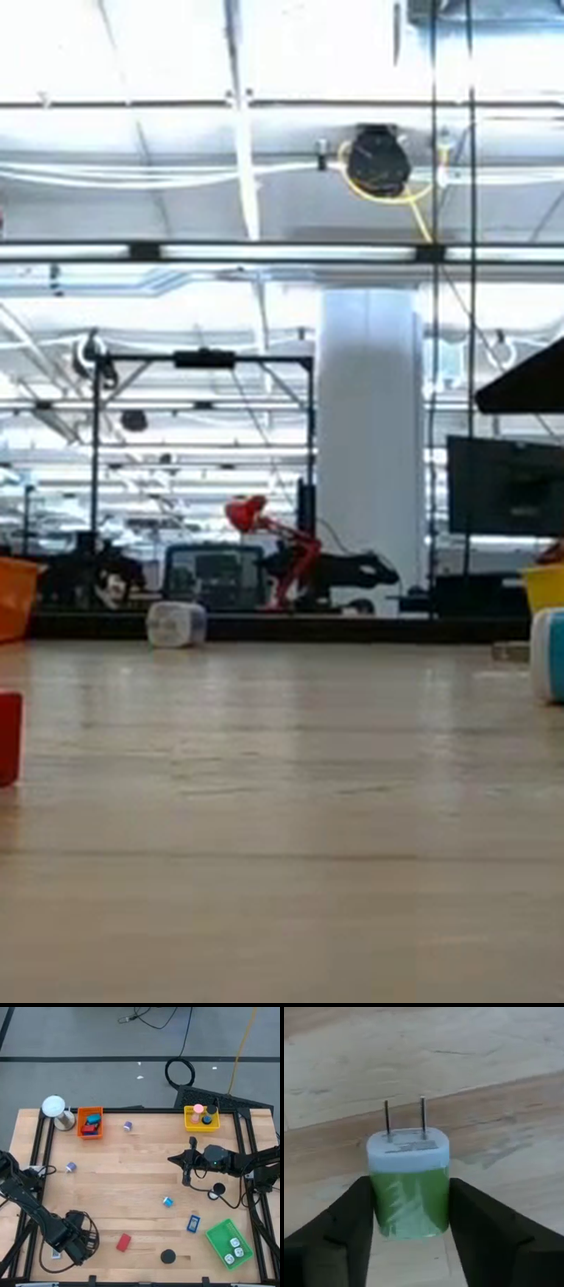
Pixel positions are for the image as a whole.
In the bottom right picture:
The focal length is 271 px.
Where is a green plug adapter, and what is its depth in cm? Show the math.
Location: (408, 1186)
Opposite edges: (369, 1172), (449, 1165)
Size in the image = √((449 - 369)² + (1172 - 1165)²) = 80 px
Real size ≈ 2.8 cm
Depth = focal length · real size / size in the image = 271 · 2.8 / 80 = 9.5 cm
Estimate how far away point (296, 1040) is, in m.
0.108
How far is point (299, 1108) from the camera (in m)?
0.116
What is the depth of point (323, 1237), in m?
0.061
